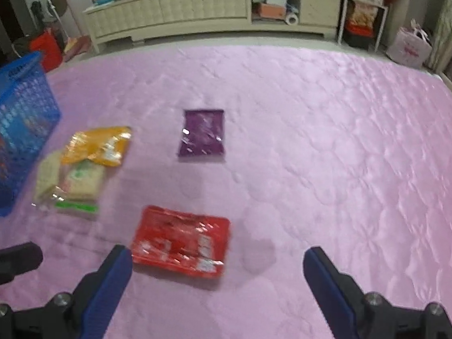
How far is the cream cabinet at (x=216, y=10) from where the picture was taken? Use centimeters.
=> 126.2 centimeters
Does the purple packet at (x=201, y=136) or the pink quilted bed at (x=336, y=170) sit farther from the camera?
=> the purple packet
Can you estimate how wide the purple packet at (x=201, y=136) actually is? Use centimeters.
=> 5.4 centimeters
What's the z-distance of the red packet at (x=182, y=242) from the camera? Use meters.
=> 0.222 meters
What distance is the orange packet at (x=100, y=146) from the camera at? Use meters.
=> 0.285 meters
